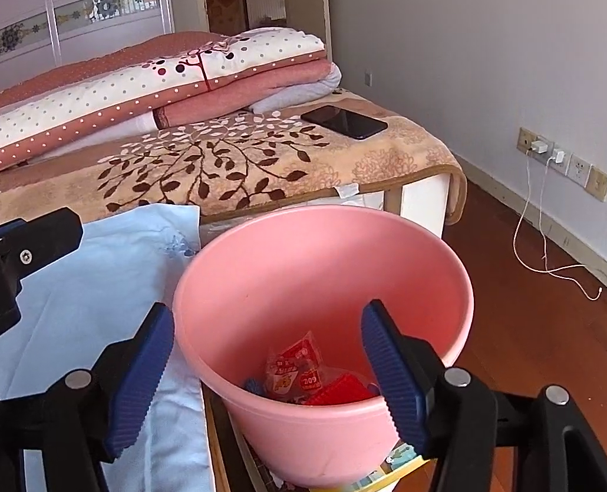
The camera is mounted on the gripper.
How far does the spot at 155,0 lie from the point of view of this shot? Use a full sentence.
From the lens, the spot at 155,0 is about 193.3 centimeters away.

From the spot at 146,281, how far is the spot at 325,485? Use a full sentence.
The distance of the spot at 146,281 from the spot at 325,485 is about 27.4 centimeters.

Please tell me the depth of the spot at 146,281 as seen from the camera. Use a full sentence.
The depth at the spot at 146,281 is 31.8 centimeters.

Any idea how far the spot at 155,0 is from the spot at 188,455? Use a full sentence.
From the spot at 155,0 to the spot at 188,455 it is 268.8 centimeters.

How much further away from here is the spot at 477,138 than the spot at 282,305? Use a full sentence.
Relative to the camera, the spot at 477,138 is deeper than the spot at 282,305 by 100.0 centimeters.

